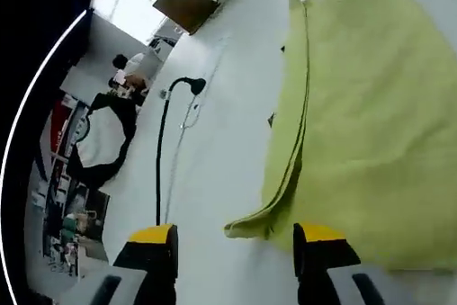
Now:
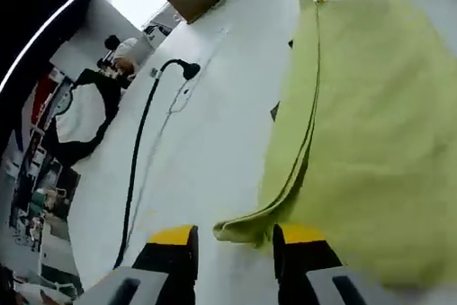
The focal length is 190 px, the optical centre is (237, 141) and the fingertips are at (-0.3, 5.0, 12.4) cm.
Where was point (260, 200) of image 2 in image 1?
[262, 202]
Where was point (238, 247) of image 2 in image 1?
[252, 242]
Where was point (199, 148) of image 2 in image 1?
[212, 159]
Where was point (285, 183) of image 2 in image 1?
[280, 185]
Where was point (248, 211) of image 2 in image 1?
[252, 211]
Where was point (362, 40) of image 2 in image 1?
[349, 32]
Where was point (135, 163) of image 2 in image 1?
[159, 177]
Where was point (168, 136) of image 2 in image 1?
[185, 150]
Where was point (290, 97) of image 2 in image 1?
[282, 102]
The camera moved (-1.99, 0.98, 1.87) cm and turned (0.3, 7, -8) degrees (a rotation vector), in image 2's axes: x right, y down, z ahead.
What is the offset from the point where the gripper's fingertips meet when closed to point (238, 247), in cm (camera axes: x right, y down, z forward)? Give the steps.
Match in image 1: (252, 242)
Lens distortion: noticeable, but triangulation still works here
Corrected for the turn = (252, 242) rotated by (-0.3, -7, 8) degrees = (214, 243)
Shift in x = 214 − 238 = -24 px
Pixels from centre = 214 − 237 = -23 px
Depth = (focal length × move right − pixels from centre × move ahead) ÷ shift = (190 × (-1.99) − (-23) × 1.87) ÷ (-24) = (-378.1 − (-43.01)) ÷ (-24) = -335.09 ÷ (-24) = 14.0 cm
Right of the camera ≈ 0.1 cm
Down from the camera ≈ 8.9 cm
From the fingertips = (right, down, depth) − fingertips = (0.1, 8.9, 14.0) − (-0.3, 5.0, 12.4) = (0.4, 3.9, 1.6) cm
If I closed now, would that point be between the fingertips? no
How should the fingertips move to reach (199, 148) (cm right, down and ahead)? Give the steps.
Match in image 1: (212, 159)
Lens distortion: small
Corrected for the turn = (212, 159) rotated by (-0.3, -7, 8) degrees = (186, 155)
Shift in x = 186 − 199 = -13 px
Pixels from centre = 186 − 237 = -51 px
Depth = (focal length × move right − pixels from centre × move ahead) ÷ shift = (190 × (-1.99) − (-51) × 1.87) ÷ (-13) = (-378.1 − (-95.37)) ÷ (-13) = -282.73 ÷ (-13) = 21.7 cm
Right of the camera = (x − centre x) × depth ÷ focal length = (199 − 237) × 21.7 ÷ 190 = -4.3 cm
Down from the camera = (y − centre y) × depth ÷ focal length = (148 − 141) × 21.7 ÷ 190 = 0.8 cm
From the fingertips = (right, down, depth) − fingertips = (-4.3, 0.8, 21.7) − (-0.3, 5.0, 12.4) = (-4.0, -4.2, 9.3) cm
If I closed now, would that point be between the fingertips? no
